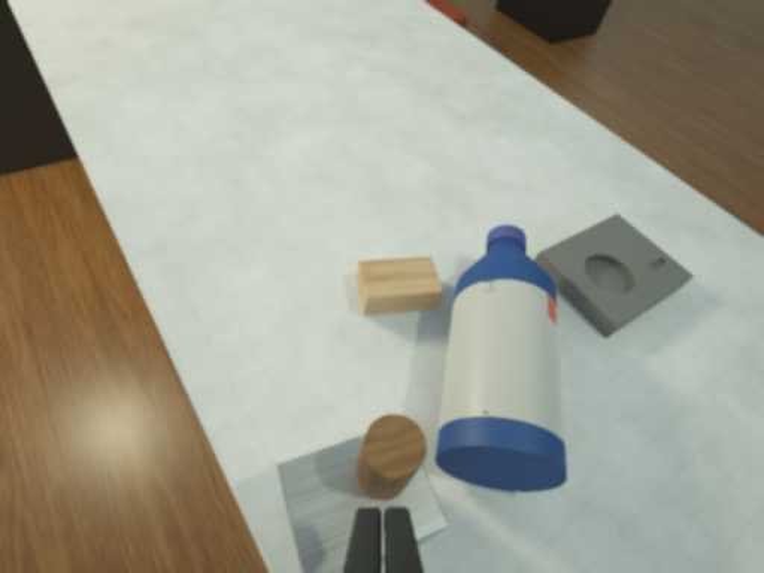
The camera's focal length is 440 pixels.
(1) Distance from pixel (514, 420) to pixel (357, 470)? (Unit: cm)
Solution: 8.2 centimetres
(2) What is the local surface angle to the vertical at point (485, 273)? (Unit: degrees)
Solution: 50°
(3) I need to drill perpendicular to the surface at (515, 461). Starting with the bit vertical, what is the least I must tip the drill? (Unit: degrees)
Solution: 90°
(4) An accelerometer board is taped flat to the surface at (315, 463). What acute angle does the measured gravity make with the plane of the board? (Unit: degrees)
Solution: 90°
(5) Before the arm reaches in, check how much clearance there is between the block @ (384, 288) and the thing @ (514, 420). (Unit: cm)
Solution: 0.8 centimetres
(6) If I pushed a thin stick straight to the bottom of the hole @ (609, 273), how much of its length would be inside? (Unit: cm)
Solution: 0.8 centimetres
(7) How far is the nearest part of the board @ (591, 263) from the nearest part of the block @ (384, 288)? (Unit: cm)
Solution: 9.5 centimetres
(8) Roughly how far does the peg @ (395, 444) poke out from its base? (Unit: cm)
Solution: 3.7 centimetres
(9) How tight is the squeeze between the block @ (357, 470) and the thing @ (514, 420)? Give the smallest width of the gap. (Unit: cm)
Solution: 1.9 centimetres
